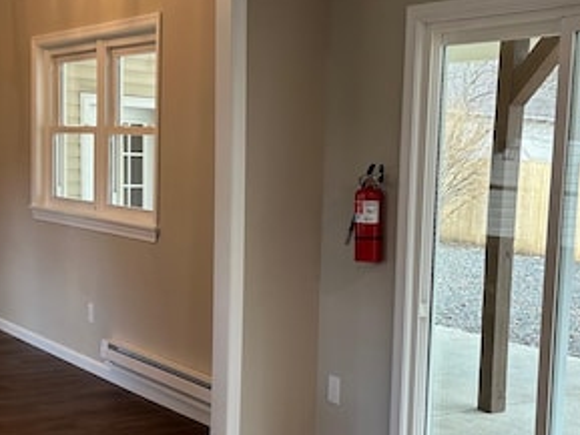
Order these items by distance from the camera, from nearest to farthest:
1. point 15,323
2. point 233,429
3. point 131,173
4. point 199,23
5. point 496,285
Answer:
1. point 496,285
2. point 233,429
3. point 199,23
4. point 131,173
5. point 15,323

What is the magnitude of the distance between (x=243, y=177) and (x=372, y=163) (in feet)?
1.85

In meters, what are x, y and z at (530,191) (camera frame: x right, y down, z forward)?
(0.89, -0.10, 3.37)

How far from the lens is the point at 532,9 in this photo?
3.28m

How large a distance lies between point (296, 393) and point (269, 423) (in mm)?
185

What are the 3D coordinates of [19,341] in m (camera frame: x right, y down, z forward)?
(-2.01, 0.94, 7.13)

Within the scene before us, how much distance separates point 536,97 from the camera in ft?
11.0

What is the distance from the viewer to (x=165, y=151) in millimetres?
5423

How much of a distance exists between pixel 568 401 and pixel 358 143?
4.94 feet

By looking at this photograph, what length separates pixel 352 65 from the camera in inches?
163

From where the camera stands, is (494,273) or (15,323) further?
(15,323)

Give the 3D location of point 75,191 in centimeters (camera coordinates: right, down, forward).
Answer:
(-148, -17, 667)

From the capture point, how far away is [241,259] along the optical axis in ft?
13.5

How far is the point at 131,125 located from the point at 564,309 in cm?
345

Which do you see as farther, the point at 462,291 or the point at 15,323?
the point at 15,323

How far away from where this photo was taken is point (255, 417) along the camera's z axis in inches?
166

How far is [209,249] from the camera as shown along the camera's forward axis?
5109mm

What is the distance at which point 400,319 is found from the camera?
3.85 meters

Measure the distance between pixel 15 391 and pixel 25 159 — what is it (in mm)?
2075

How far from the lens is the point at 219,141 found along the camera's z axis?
4.12m

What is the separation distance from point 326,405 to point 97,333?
2351mm

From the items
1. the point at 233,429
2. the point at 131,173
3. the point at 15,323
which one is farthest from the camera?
the point at 15,323
